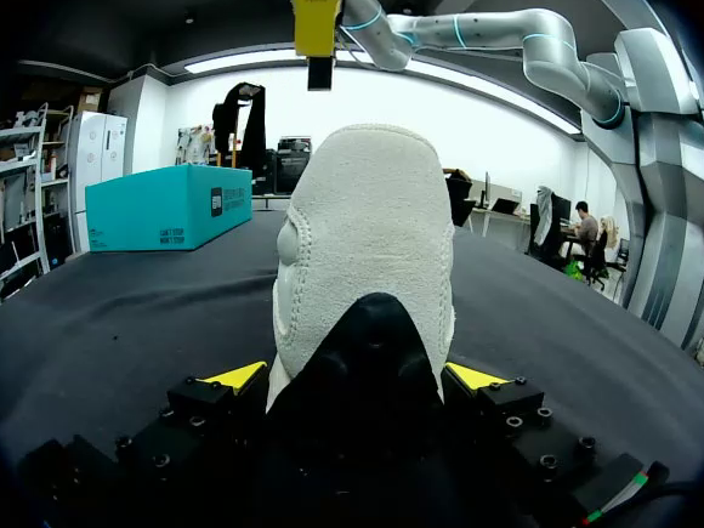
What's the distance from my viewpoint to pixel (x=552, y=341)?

Around 16.4 centimeters.

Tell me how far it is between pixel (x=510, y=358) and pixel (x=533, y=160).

approx 439.3 centimeters

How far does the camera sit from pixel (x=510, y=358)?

Approximately 14.8 centimeters.

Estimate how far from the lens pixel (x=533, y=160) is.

About 309.3 centimeters.

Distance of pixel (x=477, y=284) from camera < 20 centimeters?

nope

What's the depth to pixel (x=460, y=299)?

24.8 centimeters from the camera.

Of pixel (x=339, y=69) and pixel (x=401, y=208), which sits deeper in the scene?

Pixel (x=339, y=69) is more distant.

